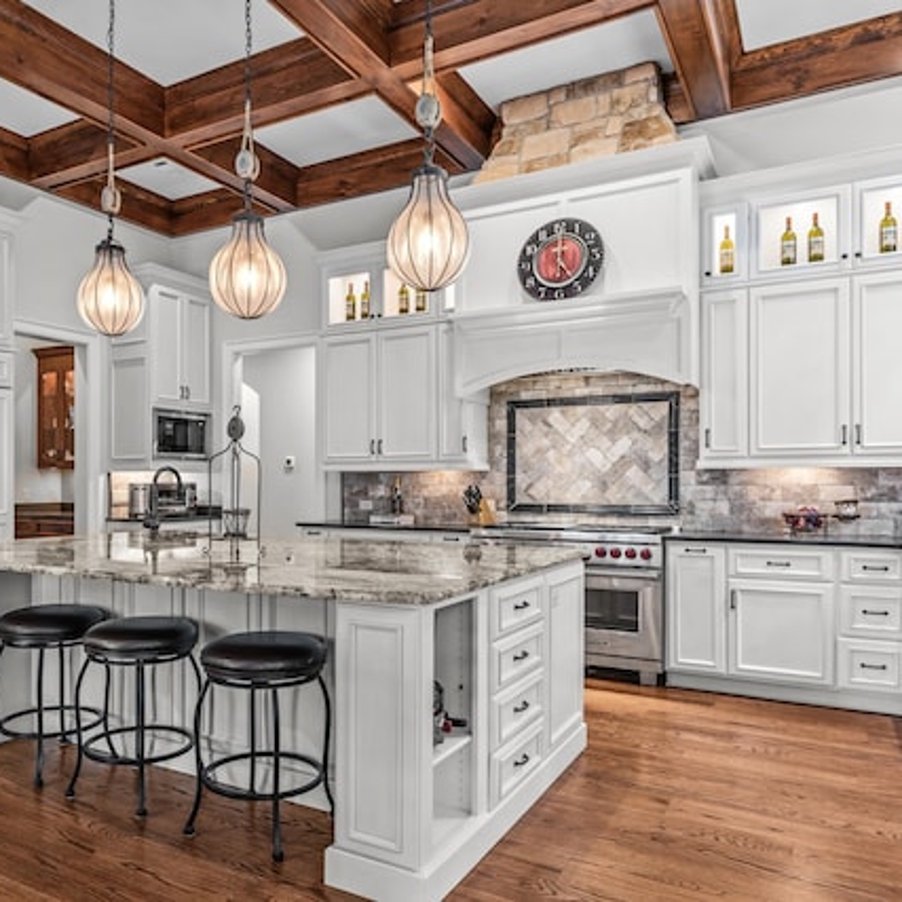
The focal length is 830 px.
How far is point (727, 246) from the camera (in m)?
4.762
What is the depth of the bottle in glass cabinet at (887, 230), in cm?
433.6
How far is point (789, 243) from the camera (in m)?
4.617
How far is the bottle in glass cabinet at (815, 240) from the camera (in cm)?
455.1
